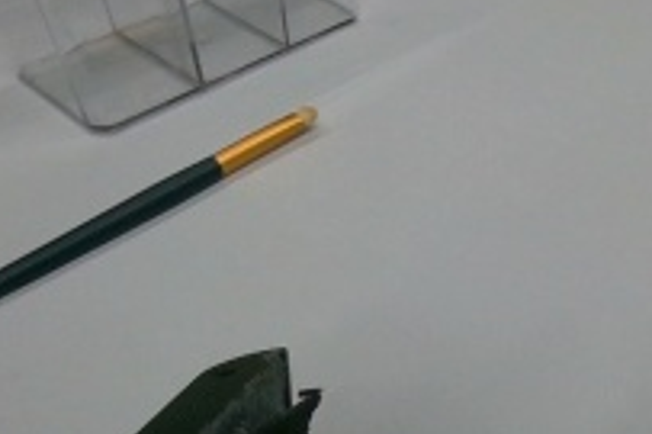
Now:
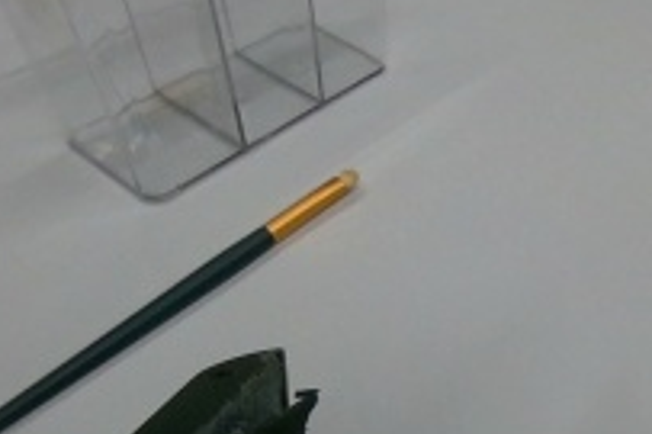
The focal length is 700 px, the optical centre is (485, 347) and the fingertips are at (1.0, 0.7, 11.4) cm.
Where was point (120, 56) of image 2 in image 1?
out of view
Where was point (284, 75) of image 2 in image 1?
[251, 21]
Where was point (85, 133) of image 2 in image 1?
[35, 67]
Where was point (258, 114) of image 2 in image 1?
[220, 55]
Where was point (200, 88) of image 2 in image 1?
[162, 30]
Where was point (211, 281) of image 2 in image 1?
[151, 209]
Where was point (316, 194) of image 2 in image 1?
[271, 128]
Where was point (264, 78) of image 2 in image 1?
[231, 23]
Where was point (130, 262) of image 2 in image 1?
[69, 189]
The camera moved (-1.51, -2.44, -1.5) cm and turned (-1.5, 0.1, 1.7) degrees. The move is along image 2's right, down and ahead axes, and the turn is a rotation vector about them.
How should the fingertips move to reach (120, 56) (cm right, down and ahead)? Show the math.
Match in image 1: out of view, so can't triangulate
Depth by eye ≈ 21.5 cm
Right of the camera = (x - centre x) * depth / focal length = (120 - 485) * 21.5 / 700 = -11.2 cm
Down from the camera = (y - centre y) * depth / focal length = (56 - 347) * 21.5 / 700 = -8.9 cm
From the fingertips = (right, down, depth) - fingertips = (-11.2, -8.9, 21.5) - (1.0, 0.7, 11.4) = (-12.2, -9.6, 10.1) cm
If I closed now, would that point be between the fingertips? no
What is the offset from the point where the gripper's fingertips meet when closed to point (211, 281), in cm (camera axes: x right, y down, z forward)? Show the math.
Match in image 1: (151, 209)
Lens distortion: small
Without the rotation = (151, 209) rotated by (1.5, -0.1, -1.7) degrees = (143, 200)
Shift in y = 200 - 281 = -81 px
Pixels from centre = 200 - 347 = -147 px
Depth = (focal length * move down - pixels from centre * move ahead) / shift = (700 * (-2.44) - (-147) * (-1.5)) / (-81) = (-1708 - 220.5) / (-81) = -1928.5 / (-81) = 23.8 cm
Right of the camera = (x - centre x) * depth / focal length = (211 - 485) * 23.8 / 700 = -9.3 cm
Down from the camera = (y - centre y) * depth / focal length = (281 - 347) * 23.8 / 700 = -2.2 cm
From the fingertips = (right, down, depth) - fingertips = (-9.3, -2.2, 23.8) - (1.0, 0.7, 11.4) = (-10.3, -2.9, 12.4) cm
If I closed now, would that point be between the fingertips? no
